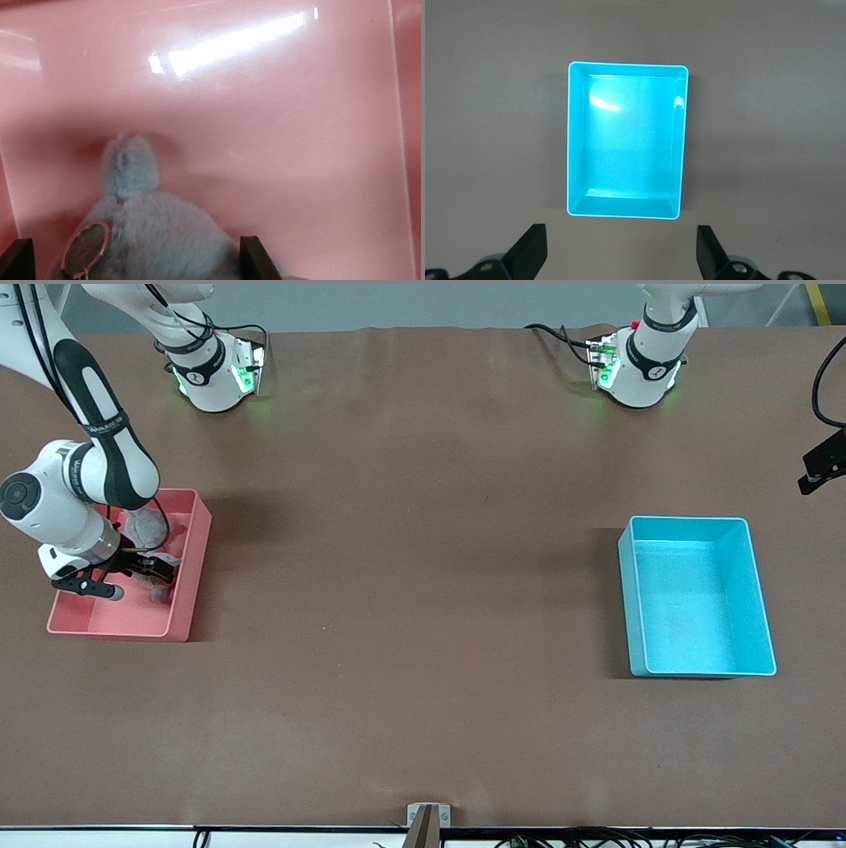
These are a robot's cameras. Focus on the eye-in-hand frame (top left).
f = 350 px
Measure the gap from the fingertips to the grey plush keychain toy at (139,261).
Answer: 25 mm.
